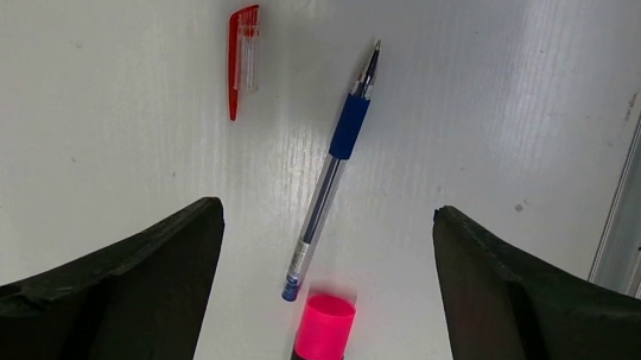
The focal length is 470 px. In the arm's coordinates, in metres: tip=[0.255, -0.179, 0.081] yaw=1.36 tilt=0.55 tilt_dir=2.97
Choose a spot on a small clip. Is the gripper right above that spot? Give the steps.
Small clip: pixel (245, 20)
Where the gripper would land: (335, 150)
Error right in the picture ≈ -0.038 m
Error up in the picture ≈ 0.056 m
Picture right, in the arm's axes = (cos(yaw), sin(yaw)) = (cos(1.36), sin(1.36)) = (0.209, 0.978)
Picture up, in the arm's axes = (-sin(yaw), cos(yaw)) = (-0.978, 0.209)
Move = error right × picture right + error up × picture up = -0.038 × (0.209, 0.978) + 0.056 × (-0.978, 0.209) = (-0.063, -0.025) m
Target = tip + move = (0.255, -0.179) + (-0.063, -0.025) = (0.192, -0.204) m
Distance to move = √((-0.063)² + (-0.025)²) = 0.068 m
Lined up (within 0.02 m)? 0.068 ≥ 0.02, so no
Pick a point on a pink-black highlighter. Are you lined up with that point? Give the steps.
Pink-black highlighter: pixel (329, 314)
Where the gripper would land: (335, 150)
Error right in the picture ≈ -0.003 m
Error up in the picture ≈ -0.086 m
Picture right, in the arm's axes = (cos(yaw), sin(yaw)) = (cos(1.36), sin(1.36)) = (0.209, 0.978)
Picture up, in the arm's axes = (-sin(yaw), cos(yaw)) = (-0.978, 0.209)
Move = error right × picture right + error up × picture up = -0.003 × (0.209, 0.978) + (-0.086) × (-0.978, 0.209) = (0.083, -0.021) m
Target = tip + move = (0.255, -0.179) + (0.083, -0.021) = (0.338, -0.200) m
Distance to move = √(0.083² + (-0.021)²) = 0.086 m
Lined up (within 0.02 m)? 0.086 ≥ 0.02, so no
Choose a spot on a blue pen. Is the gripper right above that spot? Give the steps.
Blue pen: pixel (359, 100)
Where the gripper would land: (335, 150)
Error right in the picture ≈ 0.010 m
Error up in the picture ≈ 0.024 m
Picture right, in the arm's axes = (cos(yaw), sin(yaw)) = (cos(1.36), sin(1.36)) = (0.209, 0.978)
Picture up, in the arm's axes = (-sin(yaw), cos(yaw)) = (-0.978, 0.209)
Move = error right × picture right + error up × picture up = 0.010 × (0.209, 0.978) + 0.024 × (-0.978, 0.209) = (-0.021, 0.015) m
Target = tip + move = (0.255, -0.179) + (-0.021, 0.015) = (0.234, -0.164) m
Distance to move = √((-0.021)² + 0.015²) = 0.026 m
Lined up (within 0.02 m)? 0.026 ≥ 0.02, so no
